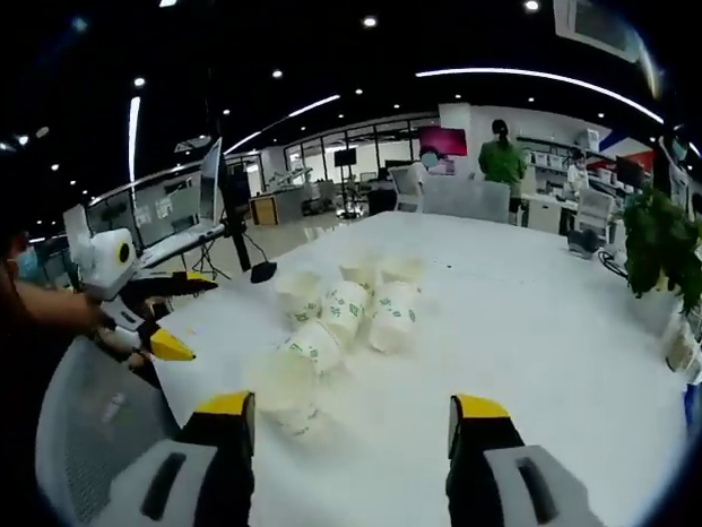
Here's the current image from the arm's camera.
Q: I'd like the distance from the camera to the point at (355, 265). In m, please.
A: 0.408
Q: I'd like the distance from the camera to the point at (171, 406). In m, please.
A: 0.221
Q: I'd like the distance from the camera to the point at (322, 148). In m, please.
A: 5.483
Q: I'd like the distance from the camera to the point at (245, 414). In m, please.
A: 0.078
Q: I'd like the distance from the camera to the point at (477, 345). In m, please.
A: 0.299
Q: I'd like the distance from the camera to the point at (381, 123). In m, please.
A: 5.192
